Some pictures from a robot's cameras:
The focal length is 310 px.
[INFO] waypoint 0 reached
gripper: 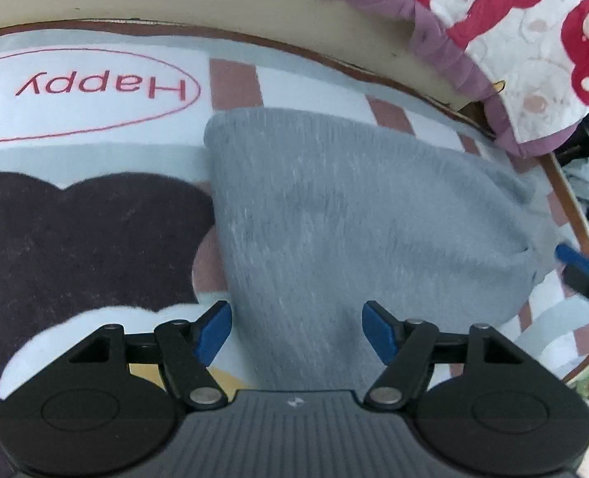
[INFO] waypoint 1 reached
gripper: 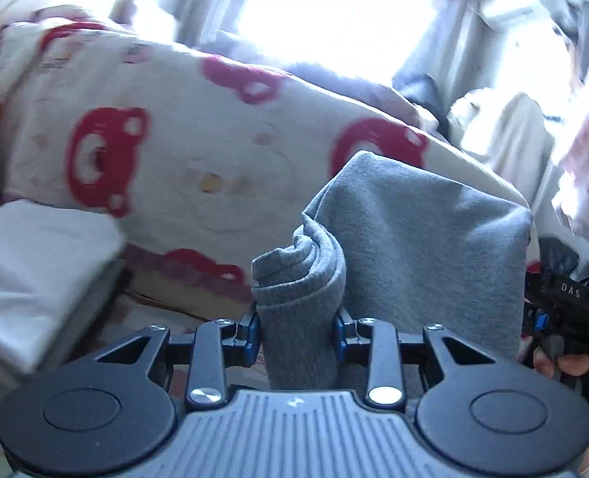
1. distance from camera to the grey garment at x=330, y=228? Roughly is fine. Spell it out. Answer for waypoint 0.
one hundred eighty-six millimetres
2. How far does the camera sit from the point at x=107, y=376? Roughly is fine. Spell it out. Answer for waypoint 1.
sixty-five millimetres
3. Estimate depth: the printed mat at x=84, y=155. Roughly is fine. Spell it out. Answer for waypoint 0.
one hundred sixty-four millimetres
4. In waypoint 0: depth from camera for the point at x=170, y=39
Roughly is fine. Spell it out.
two hundred thirty-four millimetres
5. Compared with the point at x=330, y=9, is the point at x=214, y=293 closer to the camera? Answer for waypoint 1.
yep
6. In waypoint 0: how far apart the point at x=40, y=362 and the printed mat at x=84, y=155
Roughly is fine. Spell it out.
one hundred thirty-two millimetres
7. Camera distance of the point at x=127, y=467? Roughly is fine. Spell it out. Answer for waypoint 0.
forty millimetres
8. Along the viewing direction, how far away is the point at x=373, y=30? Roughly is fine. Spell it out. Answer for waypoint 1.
two thousand ninety millimetres
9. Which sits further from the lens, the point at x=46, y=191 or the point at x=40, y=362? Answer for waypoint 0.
the point at x=46, y=191
